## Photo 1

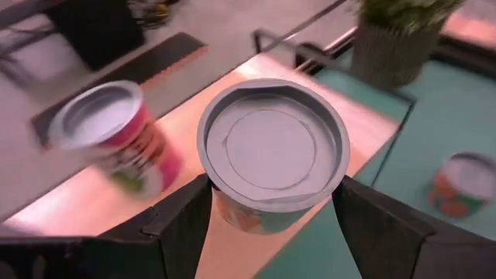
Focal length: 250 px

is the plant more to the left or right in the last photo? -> right
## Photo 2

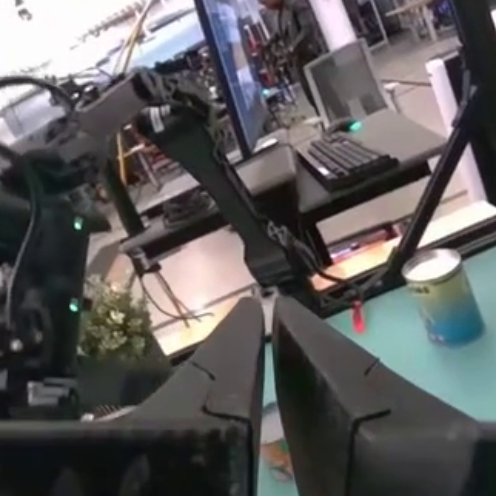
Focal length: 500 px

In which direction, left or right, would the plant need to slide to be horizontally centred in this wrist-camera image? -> right
